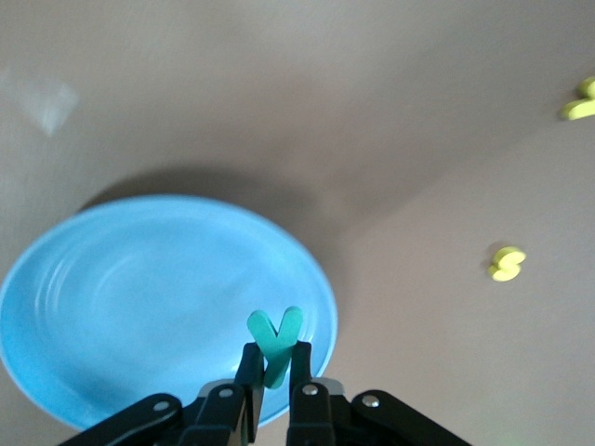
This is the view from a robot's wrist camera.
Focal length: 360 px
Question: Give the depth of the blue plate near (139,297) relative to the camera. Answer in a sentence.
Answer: The blue plate near (139,297) has a depth from the camera of 22.5 cm.

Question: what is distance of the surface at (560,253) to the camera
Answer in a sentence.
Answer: Measured from the camera, the surface at (560,253) is 27.1 cm away.

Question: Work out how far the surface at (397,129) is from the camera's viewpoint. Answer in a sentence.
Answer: The camera sees the surface at (397,129) at a depth of 20.8 cm.

